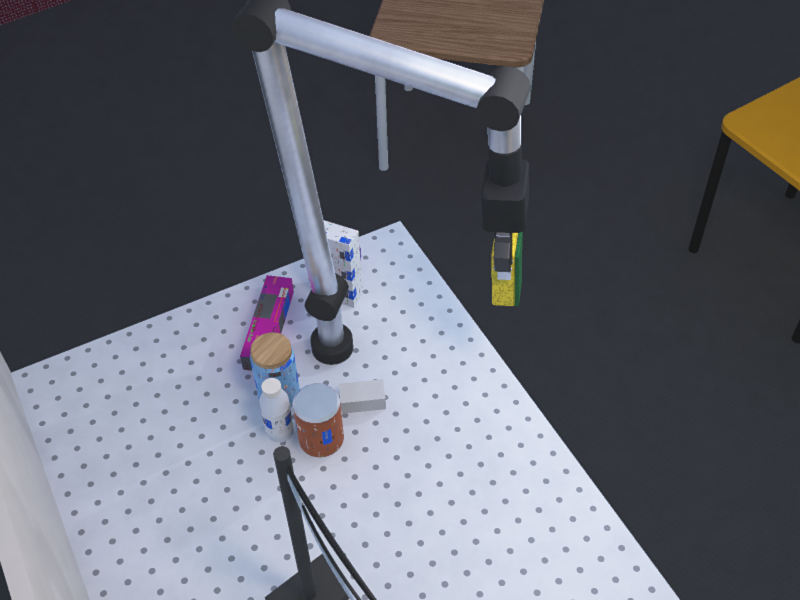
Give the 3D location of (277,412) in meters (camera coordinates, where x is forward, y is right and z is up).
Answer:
(1.630, -0.192, -0.177)

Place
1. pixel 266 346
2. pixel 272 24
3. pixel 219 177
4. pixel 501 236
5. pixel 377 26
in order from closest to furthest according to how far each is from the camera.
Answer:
1. pixel 272 24
2. pixel 501 236
3. pixel 266 346
4. pixel 377 26
5. pixel 219 177

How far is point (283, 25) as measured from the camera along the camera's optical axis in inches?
50.79

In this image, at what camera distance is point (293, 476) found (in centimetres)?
122.6

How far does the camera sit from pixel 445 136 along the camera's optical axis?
3204 mm

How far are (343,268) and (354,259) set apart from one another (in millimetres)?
25

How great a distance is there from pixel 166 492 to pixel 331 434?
0.910ft

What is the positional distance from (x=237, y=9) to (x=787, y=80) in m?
1.87

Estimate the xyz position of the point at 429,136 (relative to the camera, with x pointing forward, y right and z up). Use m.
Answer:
(3.205, 0.091, 0.505)

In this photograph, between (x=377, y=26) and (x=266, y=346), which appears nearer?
(x=266, y=346)

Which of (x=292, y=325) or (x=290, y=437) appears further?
(x=292, y=325)

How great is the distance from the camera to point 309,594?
4.893ft

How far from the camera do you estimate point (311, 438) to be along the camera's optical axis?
1.63m

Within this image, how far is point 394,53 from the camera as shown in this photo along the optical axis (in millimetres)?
1288

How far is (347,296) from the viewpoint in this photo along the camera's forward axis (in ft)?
6.09

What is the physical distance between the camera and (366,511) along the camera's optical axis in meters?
1.61

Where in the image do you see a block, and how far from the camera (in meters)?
(362,396), 1.713 meters

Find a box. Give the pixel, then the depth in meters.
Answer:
(268, 313), 1.819 meters

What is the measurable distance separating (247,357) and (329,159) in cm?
148.3
